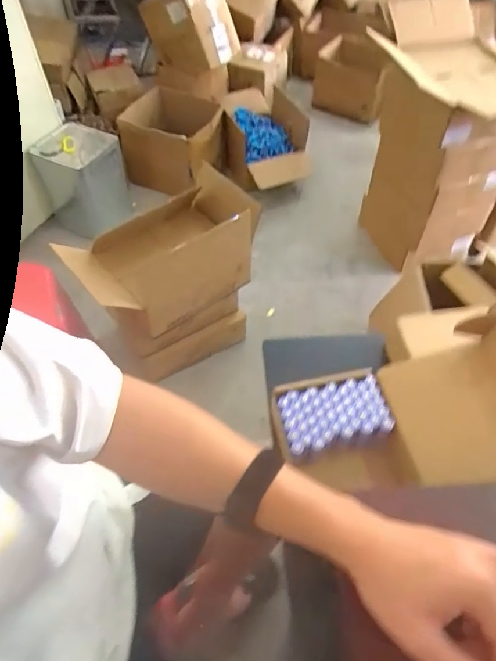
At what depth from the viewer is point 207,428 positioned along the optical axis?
0.385 metres

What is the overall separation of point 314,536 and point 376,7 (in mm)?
2647

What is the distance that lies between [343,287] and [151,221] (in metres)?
0.709

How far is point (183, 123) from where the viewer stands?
178.3 cm

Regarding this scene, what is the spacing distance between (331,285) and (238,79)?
1.062 m

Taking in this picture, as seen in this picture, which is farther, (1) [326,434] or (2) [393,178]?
(2) [393,178]

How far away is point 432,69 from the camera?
1.375 meters

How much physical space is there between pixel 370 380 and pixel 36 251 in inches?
57.54

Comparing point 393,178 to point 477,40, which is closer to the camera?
point 477,40

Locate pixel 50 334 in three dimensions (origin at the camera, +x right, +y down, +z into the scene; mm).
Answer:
(-159, 3, 369)

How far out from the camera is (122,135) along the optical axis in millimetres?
1726

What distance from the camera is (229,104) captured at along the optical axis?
78.21 inches

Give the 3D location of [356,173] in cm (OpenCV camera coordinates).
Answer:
(51.7, -74.6, 217.8)

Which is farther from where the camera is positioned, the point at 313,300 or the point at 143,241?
the point at 313,300

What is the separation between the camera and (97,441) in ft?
1.215

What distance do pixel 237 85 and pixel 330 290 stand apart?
3.517 ft

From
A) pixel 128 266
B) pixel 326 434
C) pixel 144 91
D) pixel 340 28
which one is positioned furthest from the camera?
pixel 340 28

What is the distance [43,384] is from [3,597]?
0.173 m

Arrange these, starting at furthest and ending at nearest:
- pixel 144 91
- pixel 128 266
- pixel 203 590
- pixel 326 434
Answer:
pixel 144 91 > pixel 128 266 > pixel 203 590 > pixel 326 434

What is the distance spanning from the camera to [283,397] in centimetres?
55.0

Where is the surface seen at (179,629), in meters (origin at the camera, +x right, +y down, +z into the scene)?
(-0.132, 0.574, 0.879)

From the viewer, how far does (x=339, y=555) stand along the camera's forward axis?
0.343 meters

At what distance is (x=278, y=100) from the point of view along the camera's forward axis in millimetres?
1902
